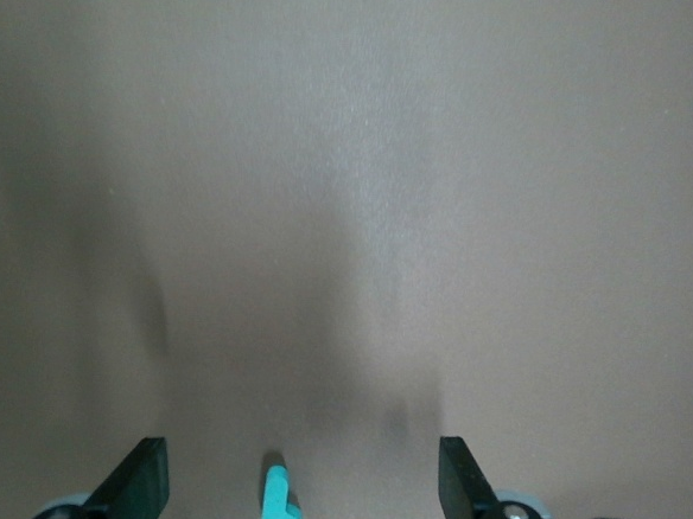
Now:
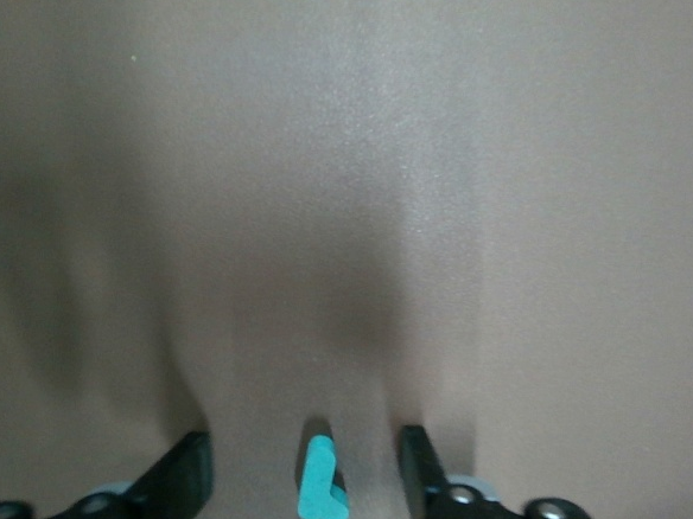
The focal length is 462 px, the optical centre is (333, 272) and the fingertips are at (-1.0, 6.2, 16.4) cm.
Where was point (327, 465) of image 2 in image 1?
[281, 490]
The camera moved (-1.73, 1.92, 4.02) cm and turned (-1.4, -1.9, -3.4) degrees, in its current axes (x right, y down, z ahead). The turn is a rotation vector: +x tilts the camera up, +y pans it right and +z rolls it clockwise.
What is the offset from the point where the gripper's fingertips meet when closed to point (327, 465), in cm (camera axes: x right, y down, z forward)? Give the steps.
Same point in image 1: (281, 490)
Lens distortion: small
Without the rotation = (281, 490) rotated by (1.4, 1.9, 3.4) degrees = (285, 473)
Shift in x = 285 - 327 = -42 px
Pixels from centre = 285 - 333 = -48 px
Depth = (focal length * move right - pixels from centre * move ahead) / shift = (462 * (-1.73) - (-48) * 4.02) / (-42) = (-799.26 - (-192.96)) / (-42) = -606.3 / (-42) = 14.4 cm
Right of the camera = (x - centre x) * depth / focal length = (327 - 333) * 14.4 / 462 = -0.2 cm
Down from the camera = (y - centre y) * depth / focal length = (465 - 272) * 14.4 / 462 = 6.0 cm
Offset = (right, down, depth) - fingertips = (-0.2, 6.0, 14.4) - (-1.0, 6.2, 16.4) = (0.8, -0.2, -2.0) cm
If I closed now, would that point be between the fingertips? yes
